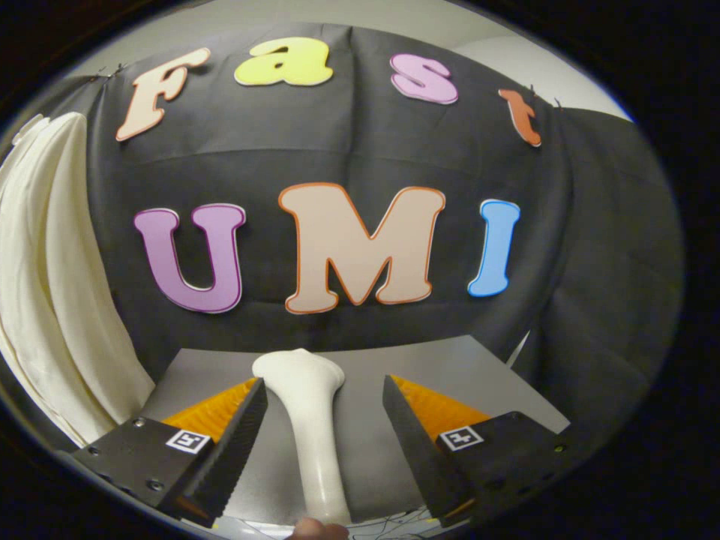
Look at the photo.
### Which is closer to the camera if you compare the grey table at (469, 367) and point (360, 335)?
A. point (360, 335)
B. the grey table at (469, 367)
B

### Give the depth of point (504, 417) relative to the camera.
A. 7 cm
B. 4 cm
A

### Point (451, 171) to the grey table at (469, 367), how far?
A. 46 cm
B. 25 cm
A

### distance camera point (354, 295)
A. 53 cm
B. 27 cm
A

### How far into the scene is point (418, 175), counting from the camera?
A. 98 cm
B. 10 cm
C. 47 cm
D. 22 cm
C

